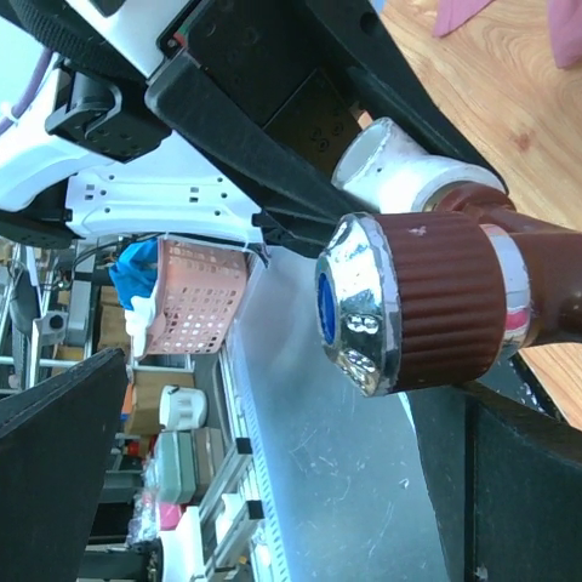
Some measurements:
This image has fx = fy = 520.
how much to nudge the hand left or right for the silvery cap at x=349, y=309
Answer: 1.8 cm to the right
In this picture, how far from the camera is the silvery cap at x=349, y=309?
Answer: 10.2 cm
